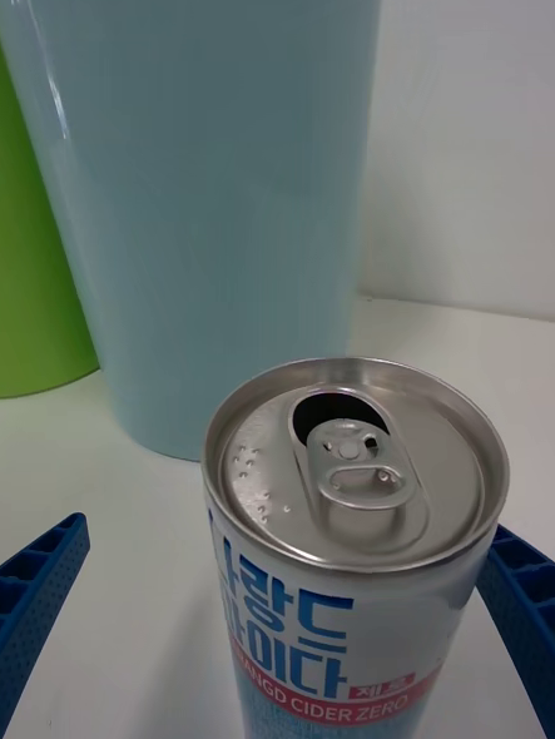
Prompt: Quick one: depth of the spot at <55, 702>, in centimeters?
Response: 16.9

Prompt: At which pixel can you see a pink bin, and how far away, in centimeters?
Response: no pink bin in this image

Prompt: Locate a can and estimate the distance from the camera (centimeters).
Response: <347, 568>, 6.6 centimetres

